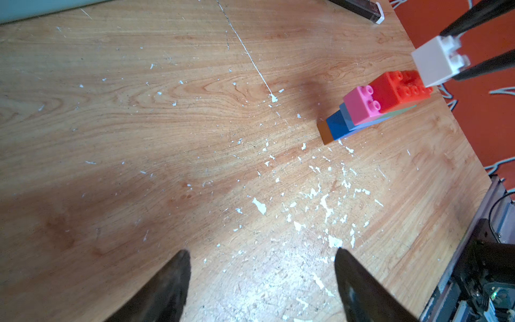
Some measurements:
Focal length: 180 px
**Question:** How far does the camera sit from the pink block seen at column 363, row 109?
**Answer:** I'd estimate 180 millimetres.

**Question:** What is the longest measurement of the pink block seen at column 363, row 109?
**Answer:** 35 millimetres or so.

